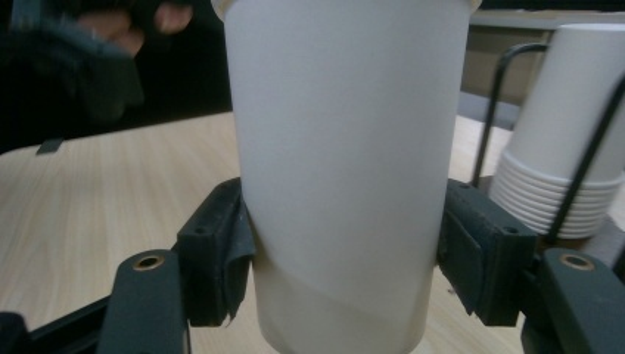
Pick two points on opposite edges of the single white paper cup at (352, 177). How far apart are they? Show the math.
Actual span ~ 4.8 cm
Edges: (241, 177), (447, 177)
Span in pixels = 447 - 241 = 206 px
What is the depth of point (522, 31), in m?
1.517
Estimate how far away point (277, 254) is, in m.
0.075
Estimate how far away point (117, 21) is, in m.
0.184
